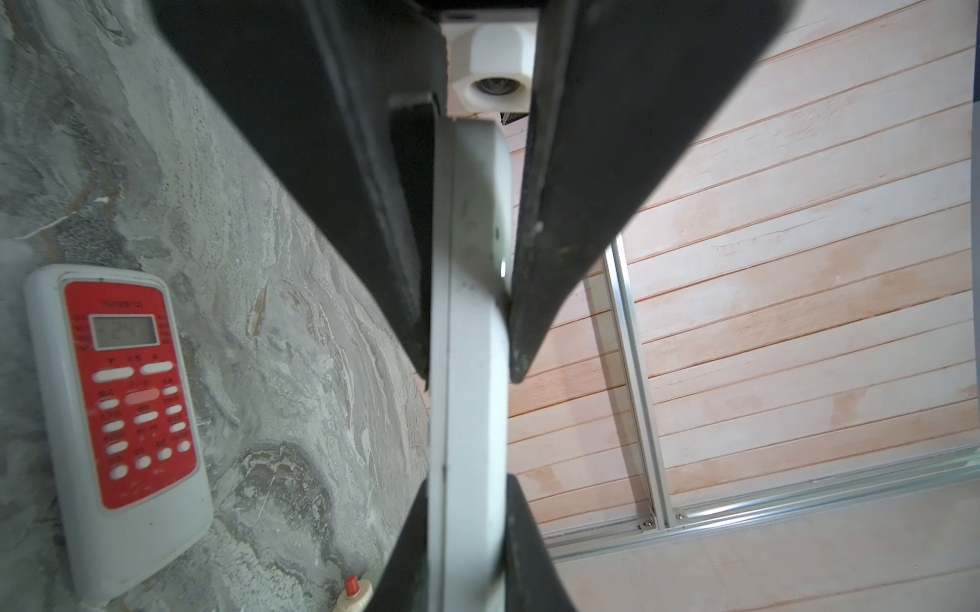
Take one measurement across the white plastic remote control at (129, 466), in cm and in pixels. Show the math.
Real size: about 13.3 cm
Endpoints: (95, 267), (148, 577)
Apparent size = sqrt((148 - 95)^2 + (577 - 267)^2) = 314 px
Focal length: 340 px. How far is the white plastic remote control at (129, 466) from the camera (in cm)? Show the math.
Distance from the camera = focal length * real size / apparent size = 340 * 13.3 / 314 = 14.4 cm
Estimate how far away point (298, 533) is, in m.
0.256
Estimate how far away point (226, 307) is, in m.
0.248
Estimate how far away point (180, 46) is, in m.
0.035
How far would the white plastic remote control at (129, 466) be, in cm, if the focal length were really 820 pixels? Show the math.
Distance from the camera = focal length * real size / apparent size = 820 * 13.3 / 314 = 34.7 cm
